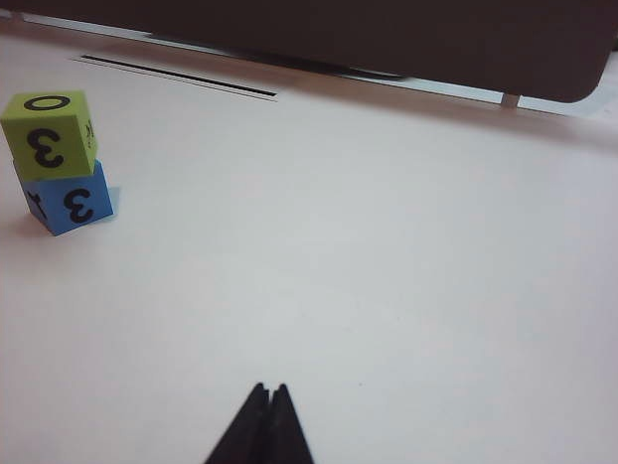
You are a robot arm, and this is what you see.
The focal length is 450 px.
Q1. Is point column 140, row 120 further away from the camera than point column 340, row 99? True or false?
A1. false

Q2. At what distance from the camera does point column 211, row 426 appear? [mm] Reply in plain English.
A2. The camera is 244 millimeters from point column 211, row 426.

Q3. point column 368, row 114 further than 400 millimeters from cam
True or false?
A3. true

